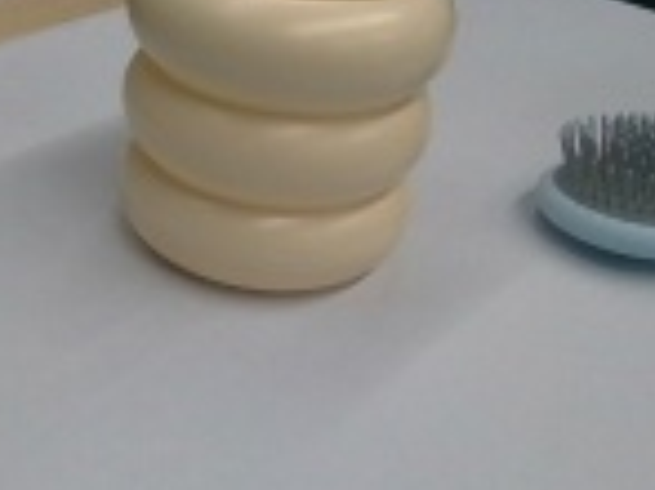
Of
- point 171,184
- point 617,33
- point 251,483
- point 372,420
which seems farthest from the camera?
point 617,33

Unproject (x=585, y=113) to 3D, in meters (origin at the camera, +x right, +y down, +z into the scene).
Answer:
(0.122, -0.063, 0.493)

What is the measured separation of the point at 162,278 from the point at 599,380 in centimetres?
14.4

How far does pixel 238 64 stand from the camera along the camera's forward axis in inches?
10.93

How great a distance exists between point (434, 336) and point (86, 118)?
18.4 cm

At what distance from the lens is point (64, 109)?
413mm

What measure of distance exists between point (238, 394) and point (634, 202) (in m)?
0.180

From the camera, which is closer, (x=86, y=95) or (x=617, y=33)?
(x=86, y=95)

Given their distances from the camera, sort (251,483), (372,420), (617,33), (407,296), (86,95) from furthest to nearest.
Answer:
(617,33)
(86,95)
(407,296)
(372,420)
(251,483)

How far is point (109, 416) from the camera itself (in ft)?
0.870

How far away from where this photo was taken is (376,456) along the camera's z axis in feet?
0.893

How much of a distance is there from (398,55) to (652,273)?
0.151 metres

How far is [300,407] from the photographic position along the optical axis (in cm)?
28.2

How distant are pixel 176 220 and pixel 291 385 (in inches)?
2.62

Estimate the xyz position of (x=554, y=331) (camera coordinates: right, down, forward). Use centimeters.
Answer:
(7.5, 3.0, 33.8)

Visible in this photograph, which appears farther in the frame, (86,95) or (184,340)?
(86,95)

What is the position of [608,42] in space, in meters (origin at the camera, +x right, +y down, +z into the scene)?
(0.155, -0.114, 0.580)

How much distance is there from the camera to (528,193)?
41.6 cm

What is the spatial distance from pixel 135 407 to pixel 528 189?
0.705ft

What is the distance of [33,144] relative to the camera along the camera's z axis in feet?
1.259

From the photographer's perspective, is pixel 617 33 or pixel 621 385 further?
pixel 617 33

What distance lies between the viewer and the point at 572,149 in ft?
1.325

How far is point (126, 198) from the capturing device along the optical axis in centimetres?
33.0
